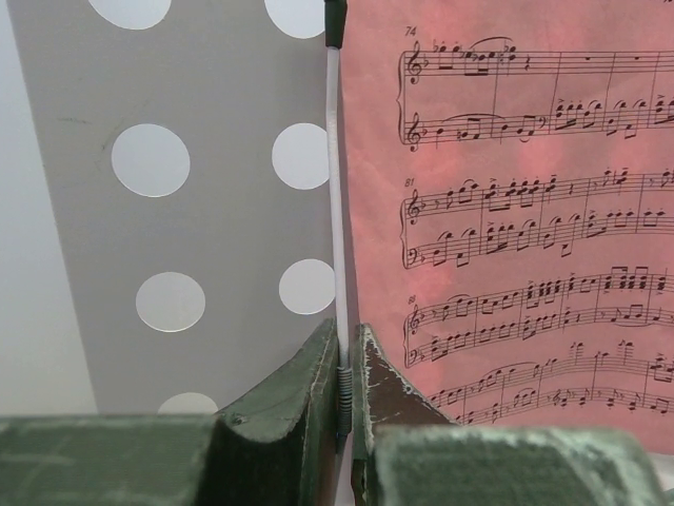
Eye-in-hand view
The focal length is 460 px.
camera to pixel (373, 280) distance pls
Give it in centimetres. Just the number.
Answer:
16
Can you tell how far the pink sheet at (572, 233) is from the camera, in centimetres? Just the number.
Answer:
17
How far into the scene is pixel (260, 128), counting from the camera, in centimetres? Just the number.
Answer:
14
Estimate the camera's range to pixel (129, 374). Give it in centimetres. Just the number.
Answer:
16
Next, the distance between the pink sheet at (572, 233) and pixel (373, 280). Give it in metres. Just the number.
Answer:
0.08
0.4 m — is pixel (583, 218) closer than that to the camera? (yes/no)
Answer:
Yes.
